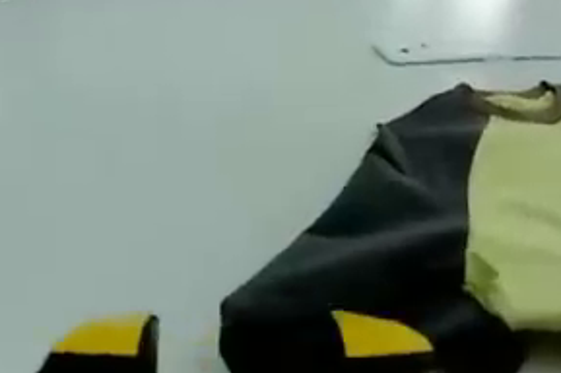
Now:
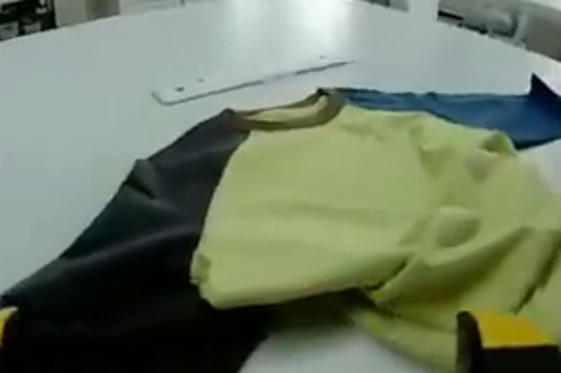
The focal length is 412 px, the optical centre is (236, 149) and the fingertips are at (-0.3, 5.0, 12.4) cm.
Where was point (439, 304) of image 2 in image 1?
out of view
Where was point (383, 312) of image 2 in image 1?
out of view
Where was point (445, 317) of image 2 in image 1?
out of view
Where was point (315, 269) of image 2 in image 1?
out of view
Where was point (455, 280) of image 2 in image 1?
out of view
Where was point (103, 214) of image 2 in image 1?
[353, 184]
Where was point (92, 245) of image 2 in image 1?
[347, 222]
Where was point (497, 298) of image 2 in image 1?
out of view
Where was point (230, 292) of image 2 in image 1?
[523, 310]
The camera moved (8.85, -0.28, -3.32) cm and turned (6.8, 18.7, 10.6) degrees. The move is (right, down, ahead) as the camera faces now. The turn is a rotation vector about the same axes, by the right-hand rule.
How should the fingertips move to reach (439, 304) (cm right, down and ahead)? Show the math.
In image 1: out of view, so can't triangulate
Depth by eye ~ 19.0 cm
Right of the camera ~ 10.9 cm
Down from the camera ~ 8.3 cm
Offset = (right, down, depth) - fingertips = (10.9, 8.3, 19.0) - (-0.3, 5.0, 12.4) = (11.2, 3.3, 6.6) cm
If I closed now, would that point be between the fingertips? no
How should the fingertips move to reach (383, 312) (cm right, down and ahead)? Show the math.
In image 1: out of view, so can't triangulate
Depth by eye ~ 19.6 cm
Right of the camera ~ 7.8 cm
Down from the camera ~ 8.6 cm
Offset = (right, down, depth) - fingertips = (7.8, 8.6, 19.6) - (-0.3, 5.0, 12.4) = (8.1, 3.6, 7.2) cm
If I closed now, would that point be between the fingertips? no
